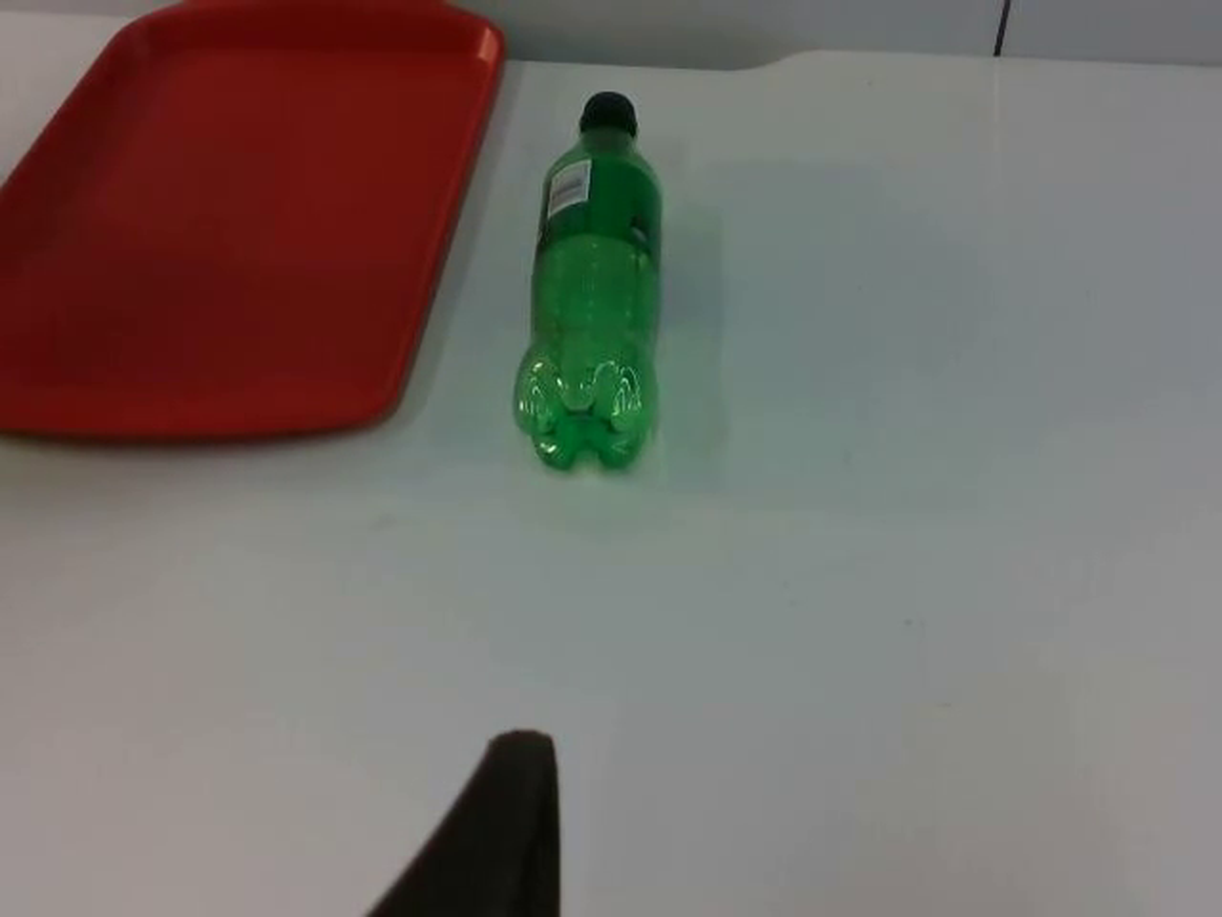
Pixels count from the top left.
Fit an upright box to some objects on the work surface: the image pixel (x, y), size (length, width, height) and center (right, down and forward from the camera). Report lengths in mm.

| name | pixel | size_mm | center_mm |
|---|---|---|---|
| green plastic bottle | [587, 383] | [226, 58, 62] | [-3, -94, 558] |

